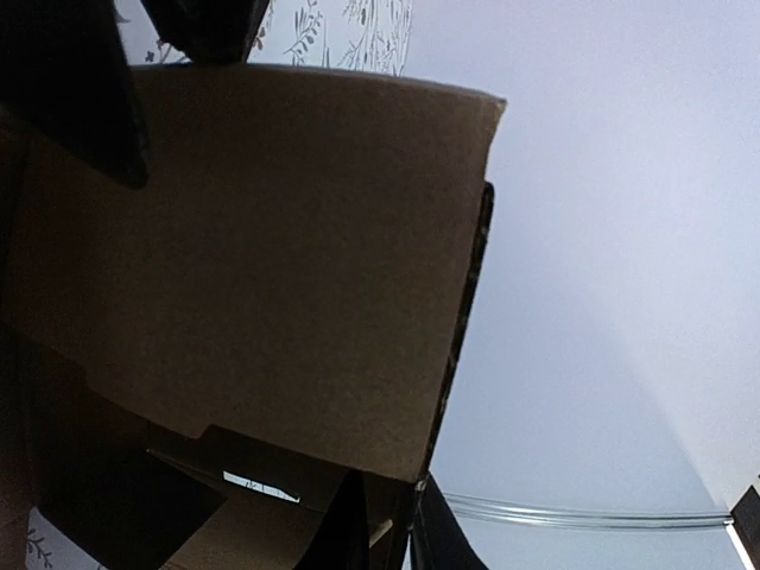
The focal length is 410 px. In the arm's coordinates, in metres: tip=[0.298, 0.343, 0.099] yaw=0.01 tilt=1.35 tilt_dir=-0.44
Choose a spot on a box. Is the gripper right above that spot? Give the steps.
Box: at (249, 317)
Where the gripper would land: (108, 398)
Offset right in the picture ≈ 0.007 m
Offset up in the picture ≈ 0.060 m
Picture right, in the arm's axes = (cos(yaw), sin(yaw)) = (cos(0.01), sin(0.01)) = (1.000, 0.010)
Picture up, in the arm's axes = (-sin(yaw), cos(yaw)) = (-0.010, 1.000)
Move = offset right × picture right + offset up × picture up = 0.007 × (1.000, 0.010) + 0.060 × (-0.010, 1.000) = (0.006, 0.060) m
New position = tip + move = (0.298, 0.343) + (0.006, 0.060) = (0.304, 0.403) m
Distance to move = √(0.006² + 0.060²) = 0.060 m
Lined up (within 0.02 m)? 0.060 ≥ 0.02, so no
